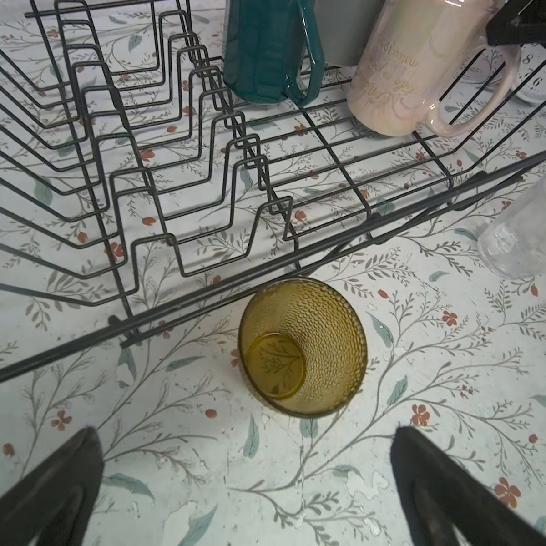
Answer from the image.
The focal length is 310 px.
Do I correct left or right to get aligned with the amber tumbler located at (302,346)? right
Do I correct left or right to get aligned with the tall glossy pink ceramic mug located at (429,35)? right
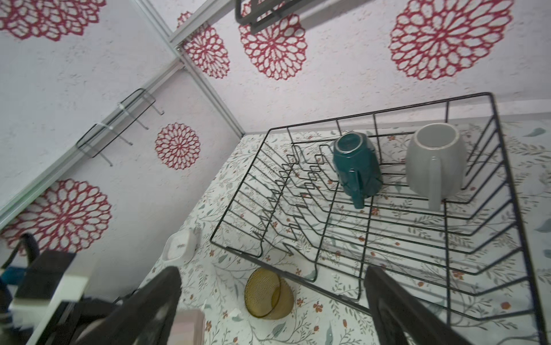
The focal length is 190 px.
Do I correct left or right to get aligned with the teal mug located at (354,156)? right
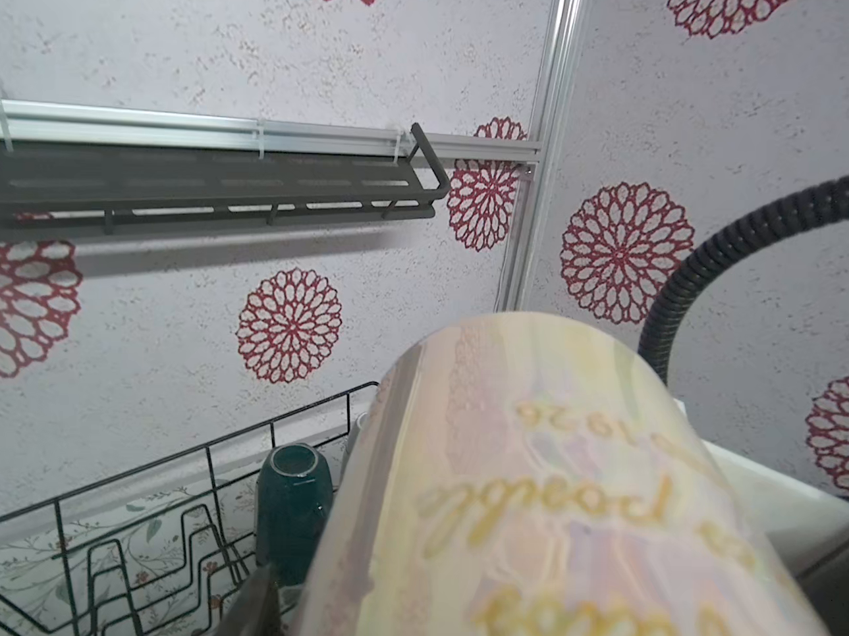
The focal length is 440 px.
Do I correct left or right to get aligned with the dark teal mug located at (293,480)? left
